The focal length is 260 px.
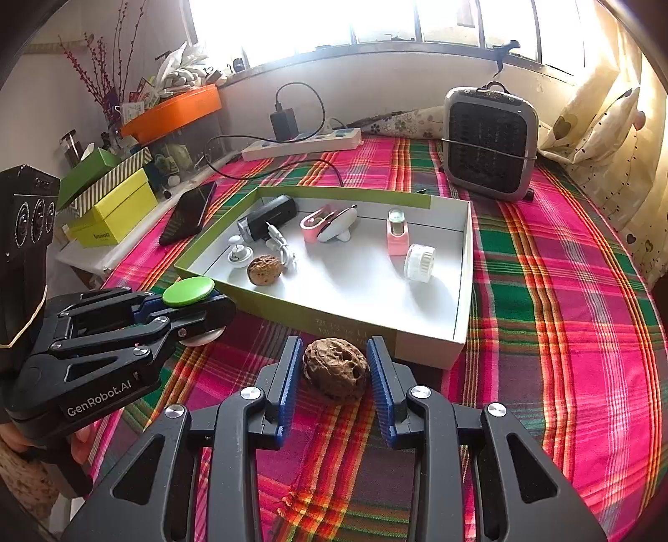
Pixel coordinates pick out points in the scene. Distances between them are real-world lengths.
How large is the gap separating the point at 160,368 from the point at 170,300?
0.046m

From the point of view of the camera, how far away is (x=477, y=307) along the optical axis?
0.169 meters

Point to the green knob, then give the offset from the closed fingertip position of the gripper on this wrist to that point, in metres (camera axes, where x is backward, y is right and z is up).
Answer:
(188, 290), offset (0.000, -0.082, 0.030)

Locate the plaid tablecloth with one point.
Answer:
[563,292]

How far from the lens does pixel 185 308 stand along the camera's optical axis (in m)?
0.120

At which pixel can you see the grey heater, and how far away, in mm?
(490, 144), 217 mm

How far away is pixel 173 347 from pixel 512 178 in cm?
33.9

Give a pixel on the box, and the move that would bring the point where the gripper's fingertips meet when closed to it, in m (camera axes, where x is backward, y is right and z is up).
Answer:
[355, 329], offset (-0.016, 0.012, 0.008)

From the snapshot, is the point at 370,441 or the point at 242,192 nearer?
the point at 370,441

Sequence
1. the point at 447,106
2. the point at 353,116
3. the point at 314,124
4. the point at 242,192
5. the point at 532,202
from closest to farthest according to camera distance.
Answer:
the point at 447,106
the point at 532,202
the point at 242,192
the point at 353,116
the point at 314,124

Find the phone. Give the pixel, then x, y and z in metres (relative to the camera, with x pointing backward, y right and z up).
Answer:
(188, 212), at (-0.347, -0.225, 0.105)

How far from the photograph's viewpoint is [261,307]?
0.588 feet

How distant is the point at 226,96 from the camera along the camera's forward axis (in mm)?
512

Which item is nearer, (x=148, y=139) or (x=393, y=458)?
(x=393, y=458)

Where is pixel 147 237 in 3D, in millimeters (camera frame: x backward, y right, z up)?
(-352, -315, 72)

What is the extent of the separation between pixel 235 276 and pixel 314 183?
18.4 centimetres

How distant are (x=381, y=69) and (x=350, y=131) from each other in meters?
0.171

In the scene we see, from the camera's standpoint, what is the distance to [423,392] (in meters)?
0.076

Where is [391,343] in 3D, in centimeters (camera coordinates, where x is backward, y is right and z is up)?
(-14.1, 3.4, -3.7)

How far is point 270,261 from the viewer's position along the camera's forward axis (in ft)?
0.676

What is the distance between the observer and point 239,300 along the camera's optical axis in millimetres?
188

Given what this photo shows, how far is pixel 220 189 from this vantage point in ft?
1.352
